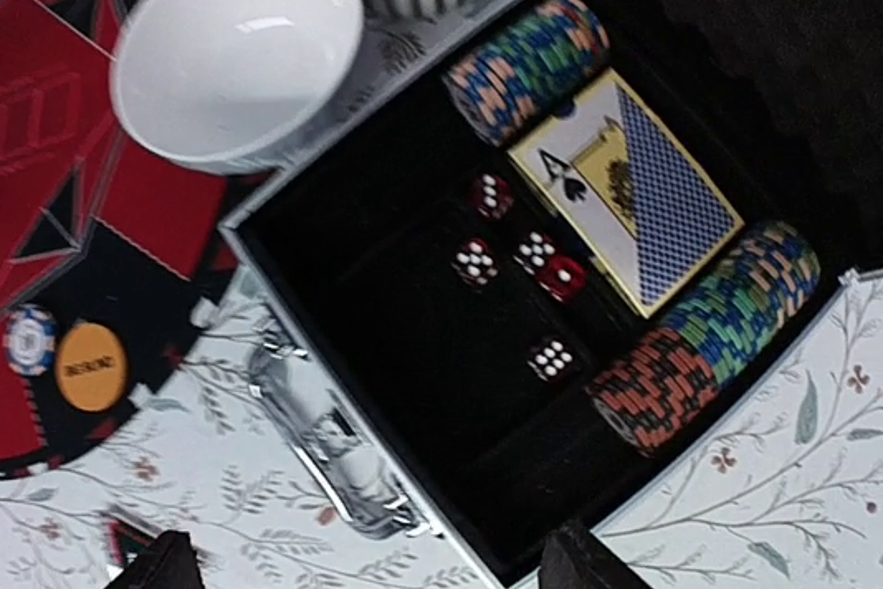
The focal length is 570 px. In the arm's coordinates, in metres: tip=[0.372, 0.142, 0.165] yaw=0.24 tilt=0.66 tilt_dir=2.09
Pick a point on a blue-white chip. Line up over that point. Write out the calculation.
Blue-white chip: pixel (32, 326)
Where the gripper would land: (443, 454)
Gap right in the image ≈ -0.232 m
Gap up in the image ≈ 0.063 m
Image right, in the arm's axes = (cos(yaw), sin(yaw)) = (cos(0.24), sin(0.24)) = (0.971, 0.238)
Image up, in the arm's axes = (-sin(yaw), cos(yaw)) = (-0.238, 0.971)
Move = gap right * image right + gap up * image up = -0.232 * (0.971, 0.238) + 0.063 * (-0.238, 0.971) = (-0.240, 0.006) m
New position = tip + move = (0.372, 0.142) + (-0.240, 0.006) = (0.132, 0.148) m
Length of the move = sqrt((-0.240)^2 + 0.006^2) = 0.240 m
Already lined up (within 0.02 m)? 0.240 >= 0.02, so no
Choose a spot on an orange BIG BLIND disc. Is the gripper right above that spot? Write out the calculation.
Orange BIG BLIND disc: pixel (90, 359)
Where the gripper would land: (443, 454)
Gap right in the image ≈ -0.191 m
Gap up in the image ≈ 0.045 m
Image right, in the arm's axes = (cos(yaw), sin(yaw)) = (cos(0.24), sin(0.24)) = (0.971, 0.238)
Image up, in the arm's axes = (-sin(yaw), cos(yaw)) = (-0.238, 0.971)
Move = gap right * image right + gap up * image up = -0.191 * (0.971, 0.238) + 0.045 * (-0.238, 0.971) = (-0.196, -0.002) m
New position = tip + move = (0.372, 0.142) + (-0.196, -0.002) = (0.176, 0.140) m
Length of the move = sqrt((-0.196)^2 + (-0.002)^2) = 0.196 m
Lined up (within 0.02 m)? 0.196 >= 0.02, so no
